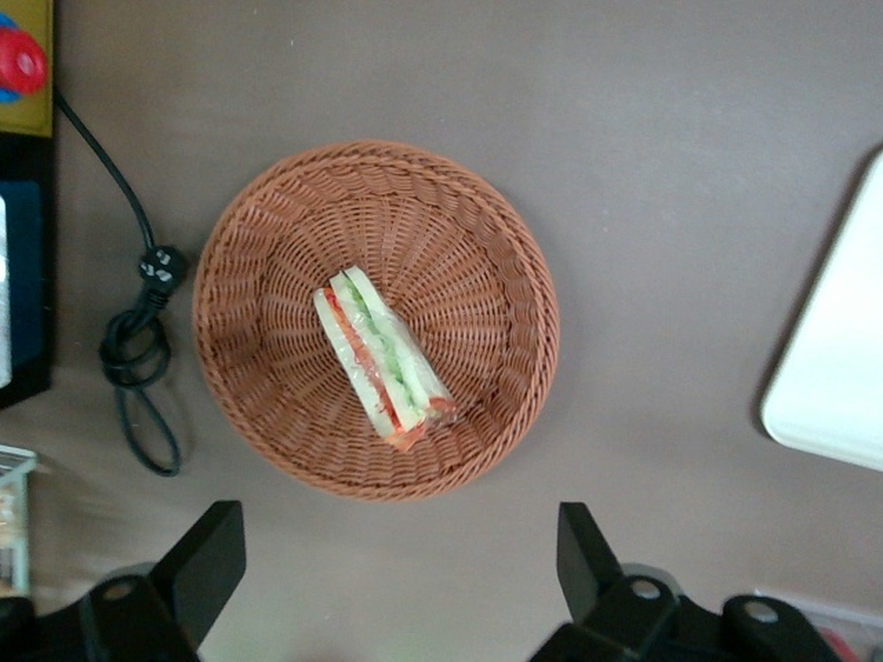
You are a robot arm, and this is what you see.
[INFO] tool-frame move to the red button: Left by 28.0 cm, then up by 20.9 cm, then forward by 24.8 cm
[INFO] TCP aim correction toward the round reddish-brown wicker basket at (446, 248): Right by 1.5 cm, then up by 7.8 cm
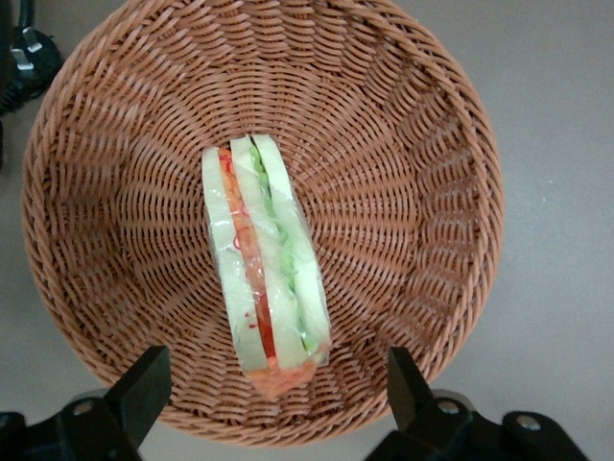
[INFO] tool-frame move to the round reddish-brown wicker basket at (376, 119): Right by 5.9 cm, then up by 11.5 cm, then forward by 11.2 cm
